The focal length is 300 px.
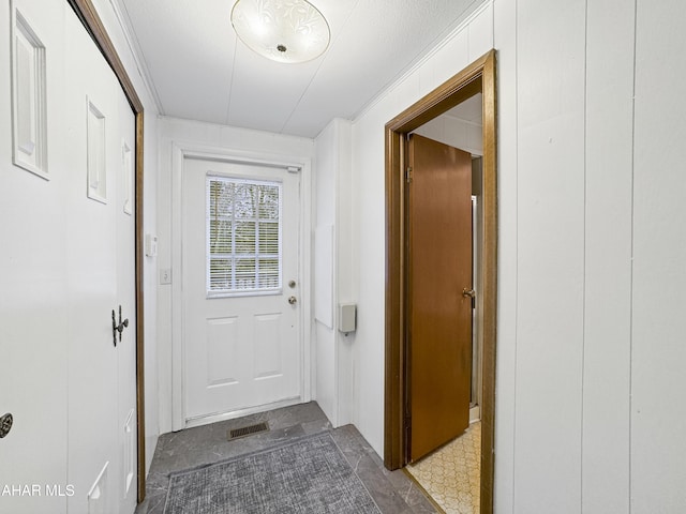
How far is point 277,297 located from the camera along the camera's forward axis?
8.23 feet

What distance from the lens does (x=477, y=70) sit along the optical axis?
46.4 inches

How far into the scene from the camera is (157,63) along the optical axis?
1526 mm

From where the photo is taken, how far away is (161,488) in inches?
63.4

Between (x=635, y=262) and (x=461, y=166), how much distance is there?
1.43m

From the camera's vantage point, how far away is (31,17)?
2.22 feet

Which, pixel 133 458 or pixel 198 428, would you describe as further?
pixel 198 428

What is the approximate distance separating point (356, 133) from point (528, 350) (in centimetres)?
176

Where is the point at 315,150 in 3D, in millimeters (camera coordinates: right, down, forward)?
(-232, -907, 2543)

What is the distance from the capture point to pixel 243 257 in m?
2.41

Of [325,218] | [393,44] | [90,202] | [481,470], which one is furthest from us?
[325,218]

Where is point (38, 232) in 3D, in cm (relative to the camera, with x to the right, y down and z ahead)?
(-70, -6, 69)

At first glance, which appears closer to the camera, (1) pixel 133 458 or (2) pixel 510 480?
(2) pixel 510 480

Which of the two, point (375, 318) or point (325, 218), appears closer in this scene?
point (375, 318)

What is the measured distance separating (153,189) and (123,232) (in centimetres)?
70

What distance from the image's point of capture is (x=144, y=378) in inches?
63.7

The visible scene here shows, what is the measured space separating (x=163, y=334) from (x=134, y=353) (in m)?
0.66

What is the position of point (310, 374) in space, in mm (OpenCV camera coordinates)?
(-281, 1008, 2566)

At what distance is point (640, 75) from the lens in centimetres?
74

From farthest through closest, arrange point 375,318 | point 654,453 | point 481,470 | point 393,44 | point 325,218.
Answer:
point 325,218, point 375,318, point 393,44, point 481,470, point 654,453

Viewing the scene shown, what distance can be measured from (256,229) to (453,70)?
174 centimetres

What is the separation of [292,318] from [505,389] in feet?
5.89

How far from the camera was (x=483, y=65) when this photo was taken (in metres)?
1.15
